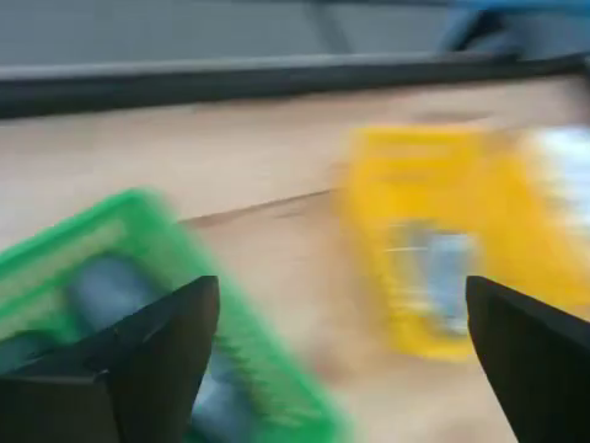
- Depth to the spot at [429, 350], please. Measure in millimetres.
= 224
- Point to the green bin.
= [51, 284]
